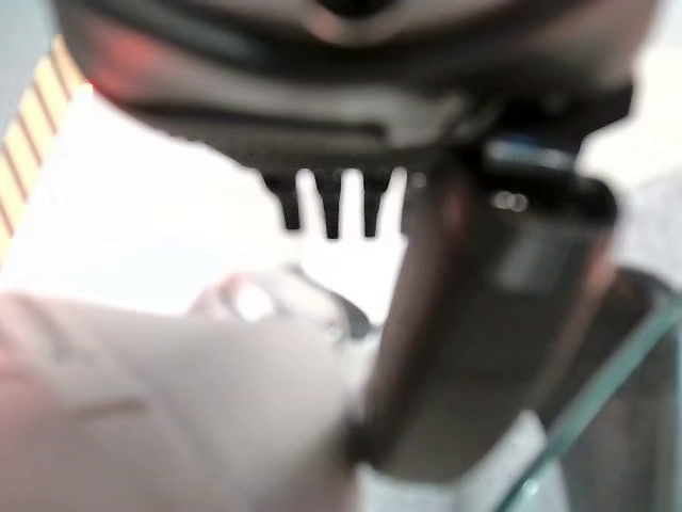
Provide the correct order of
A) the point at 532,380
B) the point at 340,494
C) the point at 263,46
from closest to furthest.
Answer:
the point at 263,46, the point at 532,380, the point at 340,494

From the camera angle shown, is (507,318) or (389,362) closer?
(507,318)

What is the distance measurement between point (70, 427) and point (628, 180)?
0.67 m

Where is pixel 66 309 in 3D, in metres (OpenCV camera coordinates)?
(-0.084, 0.012, 0.094)

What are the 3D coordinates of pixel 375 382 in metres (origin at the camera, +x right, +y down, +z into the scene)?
(0.006, 0.032, 0.092)

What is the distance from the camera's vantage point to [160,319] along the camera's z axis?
0.11 metres

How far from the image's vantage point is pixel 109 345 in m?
0.09

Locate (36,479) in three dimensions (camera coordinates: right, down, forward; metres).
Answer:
(-0.063, 0.041, 0.062)

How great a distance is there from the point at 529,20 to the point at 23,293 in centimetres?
13.6

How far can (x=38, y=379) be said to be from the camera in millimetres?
75

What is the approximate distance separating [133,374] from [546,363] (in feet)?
0.33

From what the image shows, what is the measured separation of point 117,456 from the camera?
0.238 ft

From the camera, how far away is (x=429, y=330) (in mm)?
63

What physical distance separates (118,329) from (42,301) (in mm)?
22

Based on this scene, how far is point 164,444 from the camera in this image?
7.9 cm

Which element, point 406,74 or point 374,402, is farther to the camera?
point 374,402

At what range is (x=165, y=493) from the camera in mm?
72

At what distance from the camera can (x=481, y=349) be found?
2.40 inches

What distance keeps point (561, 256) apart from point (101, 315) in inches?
4.73

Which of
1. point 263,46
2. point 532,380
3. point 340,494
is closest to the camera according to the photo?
point 263,46

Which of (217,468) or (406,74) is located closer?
(406,74)

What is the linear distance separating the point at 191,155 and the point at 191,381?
45.8 cm

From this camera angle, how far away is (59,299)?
3.82 inches
